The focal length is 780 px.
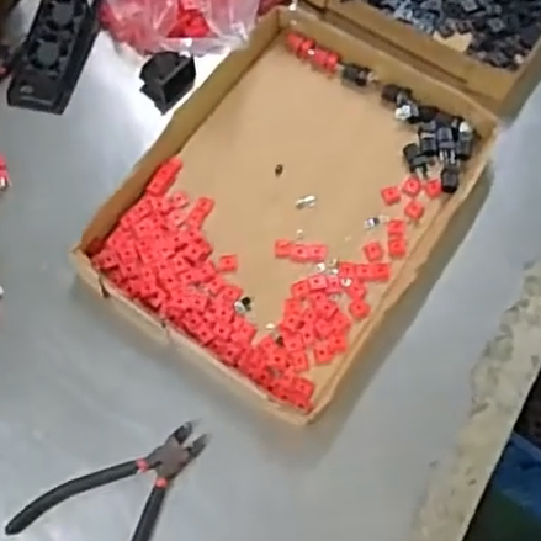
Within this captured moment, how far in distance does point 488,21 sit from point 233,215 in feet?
1.032

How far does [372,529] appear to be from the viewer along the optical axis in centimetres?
58.2

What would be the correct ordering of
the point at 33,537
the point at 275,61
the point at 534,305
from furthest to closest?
the point at 275,61 → the point at 534,305 → the point at 33,537

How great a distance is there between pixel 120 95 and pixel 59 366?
0.252 m

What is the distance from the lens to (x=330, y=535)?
1.893 feet

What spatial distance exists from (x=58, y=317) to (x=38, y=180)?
5.12 inches

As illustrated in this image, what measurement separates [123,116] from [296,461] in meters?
0.335

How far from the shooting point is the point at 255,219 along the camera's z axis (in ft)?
2.155

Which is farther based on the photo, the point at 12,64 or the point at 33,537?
the point at 12,64

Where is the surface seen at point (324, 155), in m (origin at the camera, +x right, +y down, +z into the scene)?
(0.047, -0.101, 0.685)

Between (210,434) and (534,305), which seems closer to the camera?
(210,434)

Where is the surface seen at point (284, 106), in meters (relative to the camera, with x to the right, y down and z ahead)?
(0.012, -0.148, 0.699)

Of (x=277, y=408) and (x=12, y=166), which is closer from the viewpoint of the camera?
(x=277, y=408)

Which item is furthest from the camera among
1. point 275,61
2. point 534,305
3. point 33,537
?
point 275,61

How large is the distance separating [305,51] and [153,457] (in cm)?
38.7

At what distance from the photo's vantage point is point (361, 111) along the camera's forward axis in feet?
2.300

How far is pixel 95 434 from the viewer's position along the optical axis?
596 mm

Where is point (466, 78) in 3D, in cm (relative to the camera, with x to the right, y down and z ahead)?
(17.8, -17.5, 71.2)

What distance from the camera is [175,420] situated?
1.942 ft

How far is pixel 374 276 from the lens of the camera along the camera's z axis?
2.120 ft

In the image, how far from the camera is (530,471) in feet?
3.923

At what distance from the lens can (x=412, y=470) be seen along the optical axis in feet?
1.971

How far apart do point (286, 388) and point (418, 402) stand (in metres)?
0.104
